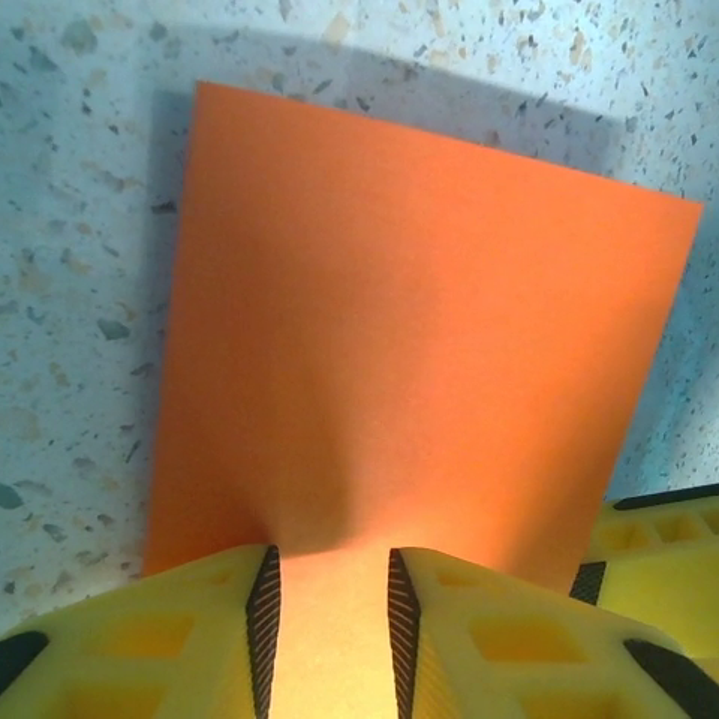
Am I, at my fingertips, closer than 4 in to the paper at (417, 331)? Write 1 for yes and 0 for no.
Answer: 1
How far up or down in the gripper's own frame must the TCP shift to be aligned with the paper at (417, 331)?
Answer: 1.3 in up
